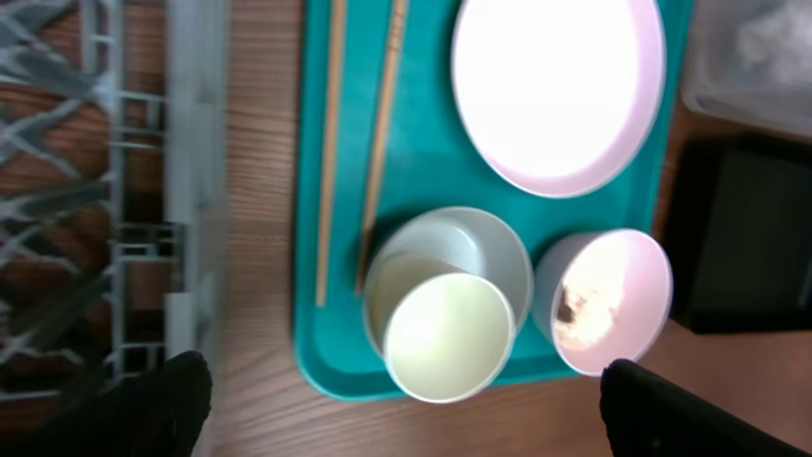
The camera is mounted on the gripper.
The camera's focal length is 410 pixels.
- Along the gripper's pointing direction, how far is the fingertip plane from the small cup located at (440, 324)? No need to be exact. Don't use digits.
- One hundred thirteen millimetres.
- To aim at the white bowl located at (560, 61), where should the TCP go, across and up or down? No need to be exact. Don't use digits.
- Right: one hundred seventeen millimetres, up: fifty millimetres.
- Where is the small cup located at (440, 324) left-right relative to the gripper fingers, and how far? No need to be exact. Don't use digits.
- Right: nineteen millimetres.
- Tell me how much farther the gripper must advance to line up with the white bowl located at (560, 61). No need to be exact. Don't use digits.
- Two hundred sixty-seven millimetres.
